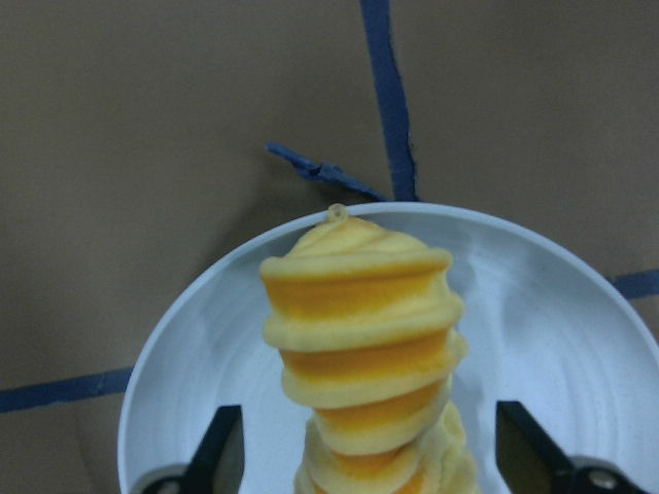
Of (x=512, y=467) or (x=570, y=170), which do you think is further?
(x=570, y=170)

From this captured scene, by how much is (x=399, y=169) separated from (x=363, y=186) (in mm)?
14

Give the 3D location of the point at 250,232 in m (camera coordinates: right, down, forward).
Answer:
(-0.031, -0.006, 0.184)

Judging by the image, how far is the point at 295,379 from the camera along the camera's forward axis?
0.141 metres

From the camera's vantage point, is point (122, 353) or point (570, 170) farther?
point (122, 353)

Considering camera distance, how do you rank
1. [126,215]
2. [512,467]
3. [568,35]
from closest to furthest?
1. [512,467]
2. [568,35]
3. [126,215]

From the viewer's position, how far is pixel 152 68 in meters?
0.175

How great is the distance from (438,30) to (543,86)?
4.2 centimetres

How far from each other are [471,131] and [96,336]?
0.551ft

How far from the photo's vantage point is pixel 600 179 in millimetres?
173

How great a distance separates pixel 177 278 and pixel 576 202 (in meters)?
0.154

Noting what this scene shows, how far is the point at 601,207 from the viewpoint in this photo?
6.89 inches

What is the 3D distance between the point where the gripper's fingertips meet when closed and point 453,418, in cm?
3.8

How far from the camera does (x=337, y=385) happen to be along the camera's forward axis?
0.134 m

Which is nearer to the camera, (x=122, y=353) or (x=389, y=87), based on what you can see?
(x=389, y=87)

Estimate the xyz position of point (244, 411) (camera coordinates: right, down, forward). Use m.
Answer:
(-0.035, 0.066, 0.193)

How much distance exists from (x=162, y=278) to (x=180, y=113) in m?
0.064

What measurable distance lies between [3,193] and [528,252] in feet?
0.648

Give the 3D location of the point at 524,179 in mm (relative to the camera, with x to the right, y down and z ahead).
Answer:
(70, -25, 175)

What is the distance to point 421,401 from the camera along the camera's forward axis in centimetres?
13.9

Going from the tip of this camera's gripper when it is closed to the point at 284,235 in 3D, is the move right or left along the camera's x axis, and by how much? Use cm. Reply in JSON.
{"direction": "left", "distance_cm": 2.7}

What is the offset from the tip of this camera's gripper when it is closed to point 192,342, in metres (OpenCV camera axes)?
(-0.062, -0.024, 0.011)

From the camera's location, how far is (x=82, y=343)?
7.77 inches

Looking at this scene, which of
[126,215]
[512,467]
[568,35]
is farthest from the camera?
[126,215]

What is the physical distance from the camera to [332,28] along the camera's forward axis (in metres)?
0.169

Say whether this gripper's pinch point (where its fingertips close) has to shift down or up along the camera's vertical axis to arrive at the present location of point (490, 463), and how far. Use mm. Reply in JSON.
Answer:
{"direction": "down", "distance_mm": 30}

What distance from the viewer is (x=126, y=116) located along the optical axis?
0.179 metres
